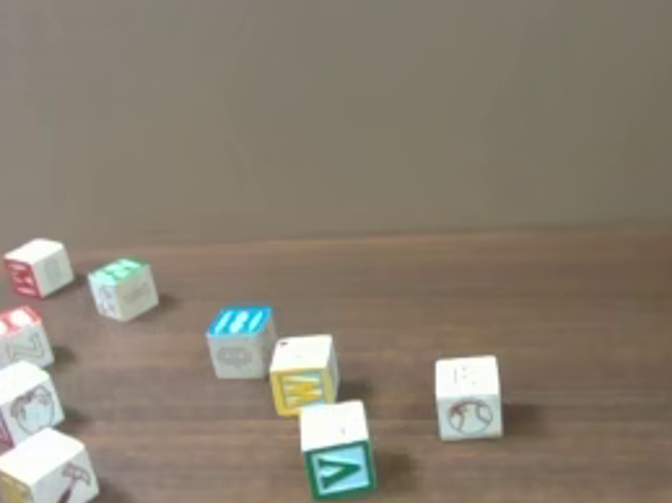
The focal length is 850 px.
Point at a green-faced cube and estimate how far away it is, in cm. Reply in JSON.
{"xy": [336, 449], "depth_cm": 36.9}
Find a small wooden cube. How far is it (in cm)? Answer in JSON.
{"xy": [42, 470], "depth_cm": 36.8}
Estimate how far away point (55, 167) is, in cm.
64.2
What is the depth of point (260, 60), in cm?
59.0
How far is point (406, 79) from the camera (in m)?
0.587
